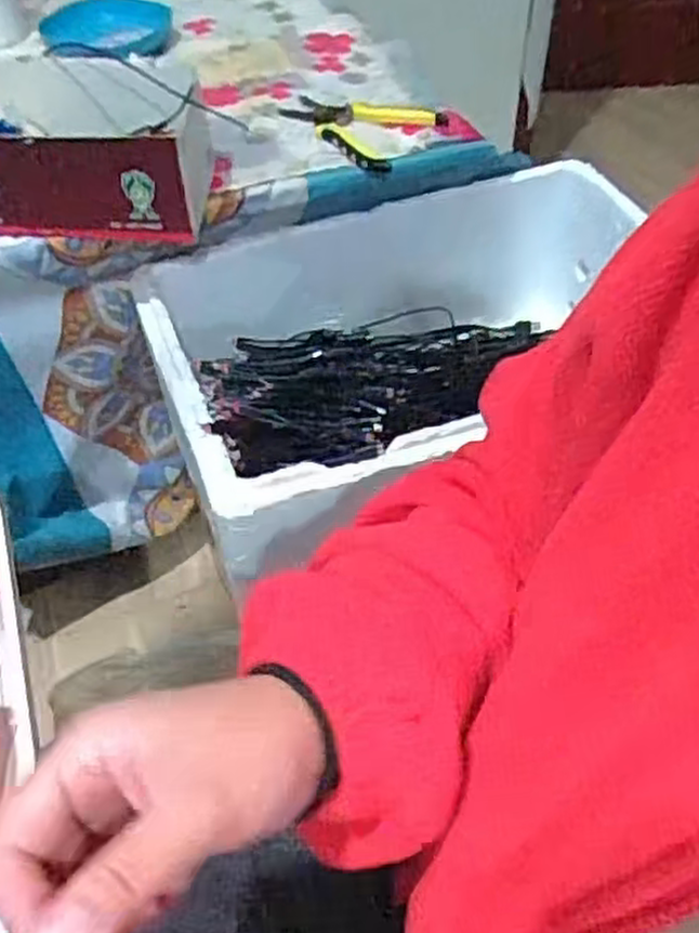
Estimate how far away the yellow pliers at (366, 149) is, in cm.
84.3
